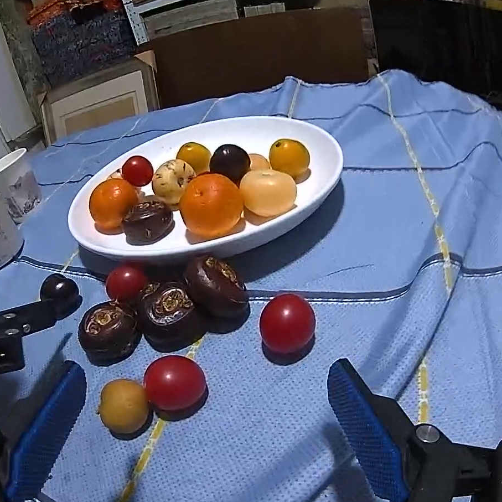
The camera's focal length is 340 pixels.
If the image is turned a quarter turn counterclockwise, does the tomato seen at [176, 382] end up higher or lower than the dark cherry seen at [60, 289]?
Higher
If the camera were level and pointing due south, would the small yellow fruit seen at [124, 404] be toward the west or east?
East
If I'm facing the camera, should I look to my left or right of the small yellow fruit seen at [124, 404] to find the paper cup seen at [13, 183]?
Right
Were the dark cherry seen at [60, 289] exchanged with an item placed at the very middle of the picture, in which direction, left or right, would the dark cherry seen at [60, 289] be carried?
Right
Sweeping the tomato seen at [176, 382] farther from the paper cup seen at [13, 183]: fingers go on which side of the tomato seen at [176, 382], right or left, in the camera view?
Left
If fog creeps into the image from the top edge, which of the dark cherry seen at [60, 289] or the tomato seen at [176, 382] is swallowed first?
The dark cherry
